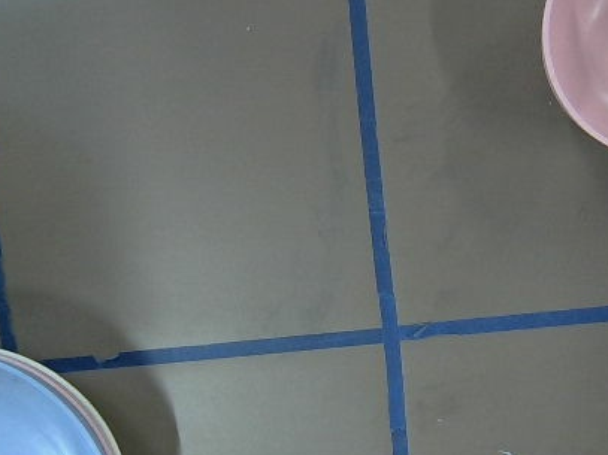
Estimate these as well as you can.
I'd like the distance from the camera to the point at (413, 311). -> 42.9 cm
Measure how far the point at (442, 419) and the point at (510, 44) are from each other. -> 23.7 cm
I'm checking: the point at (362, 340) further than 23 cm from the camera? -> yes
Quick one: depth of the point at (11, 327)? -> 45.8 cm
